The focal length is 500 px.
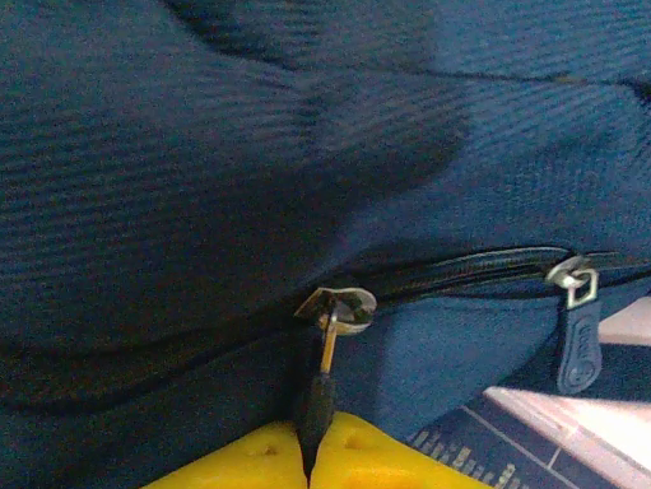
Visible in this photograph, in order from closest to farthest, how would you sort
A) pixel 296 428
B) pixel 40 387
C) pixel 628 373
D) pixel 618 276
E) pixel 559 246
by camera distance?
pixel 40 387 → pixel 296 428 → pixel 559 246 → pixel 618 276 → pixel 628 373

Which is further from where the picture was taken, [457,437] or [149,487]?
[457,437]

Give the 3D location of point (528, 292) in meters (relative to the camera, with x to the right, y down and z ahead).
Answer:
(0.045, 0.011, 0.113)

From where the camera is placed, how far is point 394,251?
0.290 ft

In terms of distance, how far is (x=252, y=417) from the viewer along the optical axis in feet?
0.29

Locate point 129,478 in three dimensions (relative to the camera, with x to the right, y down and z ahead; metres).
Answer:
(-0.033, 0.039, 0.080)

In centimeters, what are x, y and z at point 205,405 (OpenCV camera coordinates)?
(-2.0, 2.7, 8.2)

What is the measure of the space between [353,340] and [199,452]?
35mm

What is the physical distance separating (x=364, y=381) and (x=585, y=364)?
0.220 feet

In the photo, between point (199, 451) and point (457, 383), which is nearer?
point (199, 451)

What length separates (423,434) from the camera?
169mm

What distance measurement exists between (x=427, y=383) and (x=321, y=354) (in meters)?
0.04

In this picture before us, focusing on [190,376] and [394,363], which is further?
[394,363]

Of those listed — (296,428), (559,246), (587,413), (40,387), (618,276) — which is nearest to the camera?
(40,387)

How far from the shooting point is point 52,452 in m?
0.07

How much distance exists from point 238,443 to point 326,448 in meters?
0.01

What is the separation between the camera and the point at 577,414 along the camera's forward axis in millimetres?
185

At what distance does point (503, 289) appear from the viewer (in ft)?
0.36

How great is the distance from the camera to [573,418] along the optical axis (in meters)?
0.18

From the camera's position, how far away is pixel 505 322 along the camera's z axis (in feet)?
0.38

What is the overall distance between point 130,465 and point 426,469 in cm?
4.7

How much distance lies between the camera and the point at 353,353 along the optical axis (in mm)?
101

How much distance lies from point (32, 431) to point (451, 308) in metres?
0.08
